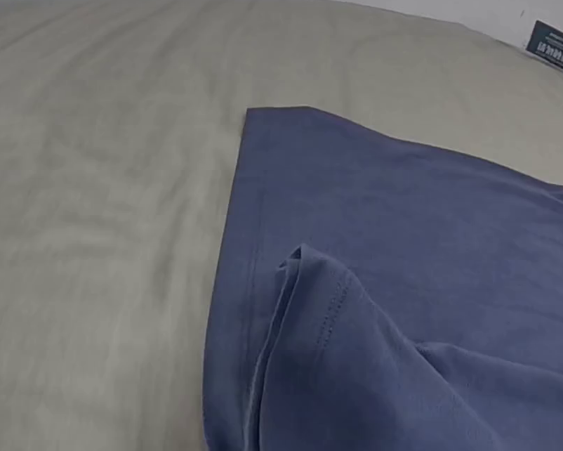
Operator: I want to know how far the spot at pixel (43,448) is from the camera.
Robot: From where the picture was taken, the spot at pixel (43,448) is about 12.4 cm away.
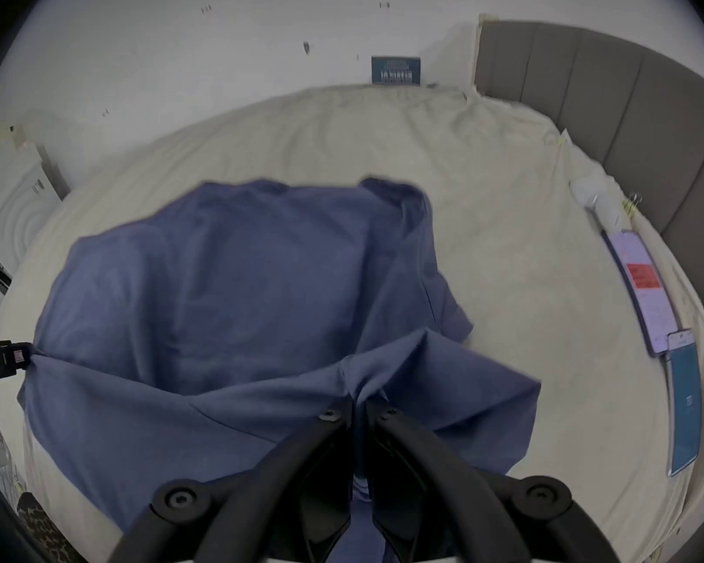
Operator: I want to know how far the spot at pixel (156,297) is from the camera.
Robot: From where the picture was taken, the spot at pixel (156,297) is about 16.8 cm away.
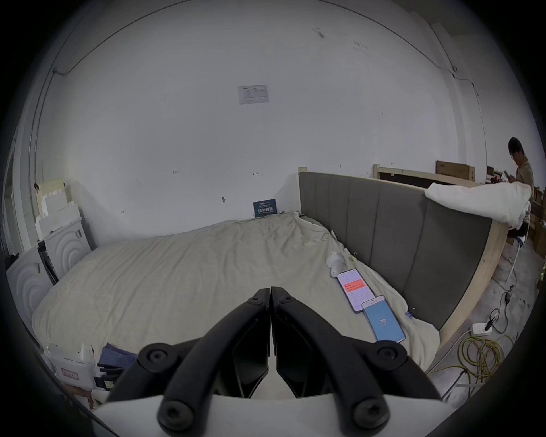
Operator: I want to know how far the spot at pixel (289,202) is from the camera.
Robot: From where the picture was taken, the spot at pixel (289,202) is about 128.3 cm away.
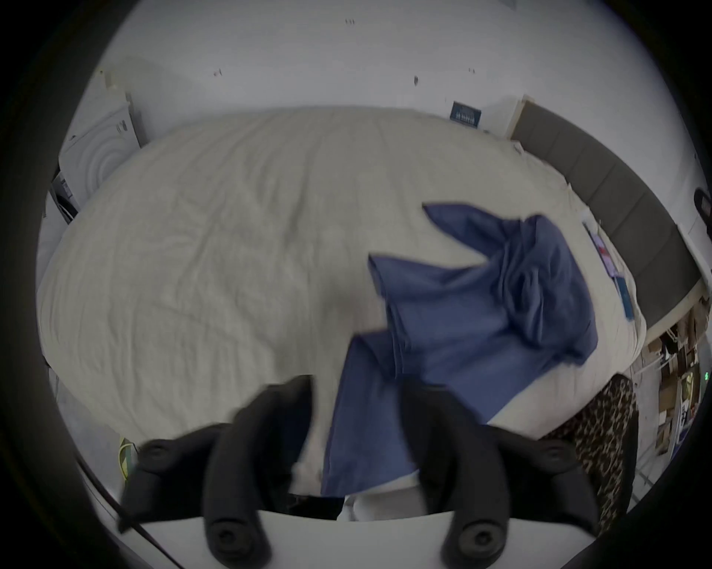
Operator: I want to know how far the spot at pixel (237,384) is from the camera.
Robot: From where the picture was taken, the spot at pixel (237,384) is about 14.1 cm away.
